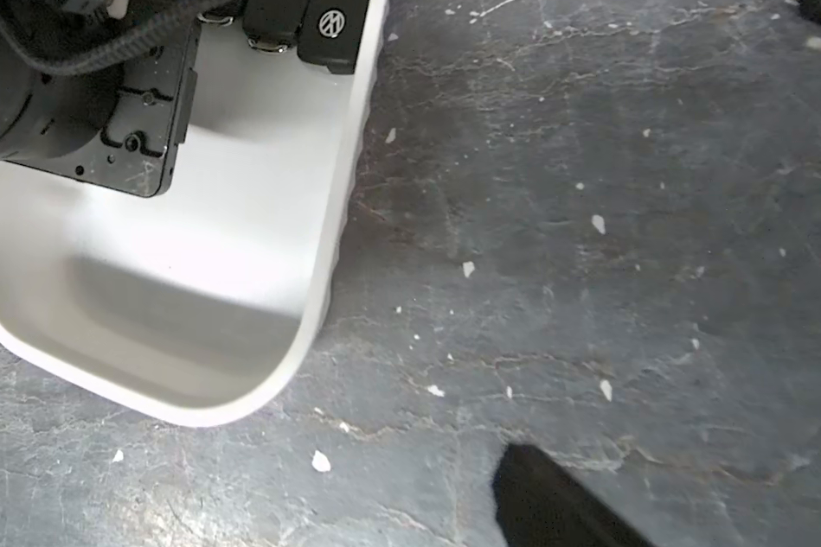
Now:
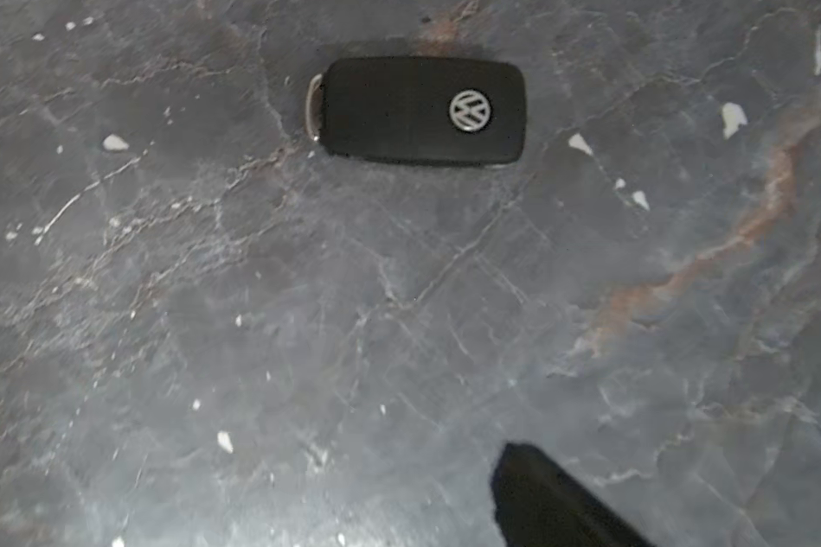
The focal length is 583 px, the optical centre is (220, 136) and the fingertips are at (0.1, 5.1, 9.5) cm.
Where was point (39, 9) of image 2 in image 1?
out of view
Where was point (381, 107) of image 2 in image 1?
out of view
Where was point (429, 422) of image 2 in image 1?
out of view
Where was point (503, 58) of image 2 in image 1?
out of view
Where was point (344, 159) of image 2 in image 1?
[816, 27]
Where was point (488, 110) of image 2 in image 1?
out of view
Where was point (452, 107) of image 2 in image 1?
out of view
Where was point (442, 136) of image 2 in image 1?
out of view
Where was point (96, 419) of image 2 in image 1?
[480, 167]
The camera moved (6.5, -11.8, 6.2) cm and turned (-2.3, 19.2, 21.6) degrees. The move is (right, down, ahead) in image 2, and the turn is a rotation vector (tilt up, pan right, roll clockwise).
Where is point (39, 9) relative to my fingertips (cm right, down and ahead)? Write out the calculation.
Same point in image 1: out of view, so can't triangulate
Depth ≈ 22.7 cm
Right of the camera ≈ -7.1 cm
Down from the camera ≈ -4.6 cm
Offset = (right, down, depth) − fingertips = (-7.1, -4.6, 22.7) − (0.1, 5.1, 9.5) = (-7.2, -9.7, 13.2) cm
Between the fingers? no
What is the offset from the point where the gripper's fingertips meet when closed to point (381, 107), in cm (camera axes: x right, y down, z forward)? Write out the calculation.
Same point in image 1: out of view, so can't triangulate
Depth ≈ 19.2 cm
Right of the camera = (x − centre x) × depth / focal length = (381 − 220) × 19.2 / 583 = 5.3 cm
Down from the camera = (y − centre y) × depth / focal length = (107 − 136) × 19.2 / 583 = -1.0 cm
Offset = (right, down, depth) − fingertips = (5.3, -1.0, 19.2) − (0.1, 5.1, 9.5) = (5.2, -6.1, 9.7) cm
Between the fingers? no
